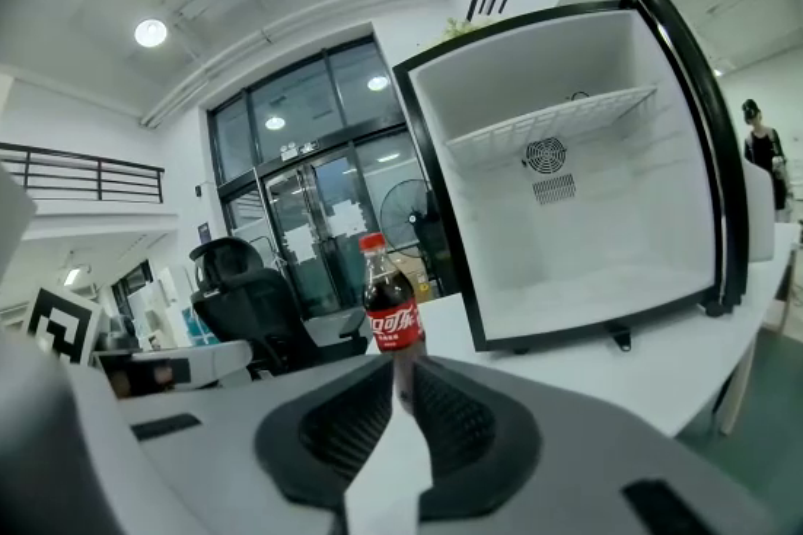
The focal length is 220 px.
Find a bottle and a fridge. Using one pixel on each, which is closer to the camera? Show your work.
Bottle: pixel (389, 301), depth ≈ 23.6 cm
Fridge: pixel (573, 134), depth ≈ 36.2 cm
Comparison: 23.6 < 36.2
Answer: bottle
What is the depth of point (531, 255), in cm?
44.5
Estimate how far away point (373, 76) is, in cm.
305.4
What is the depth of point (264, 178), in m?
3.248
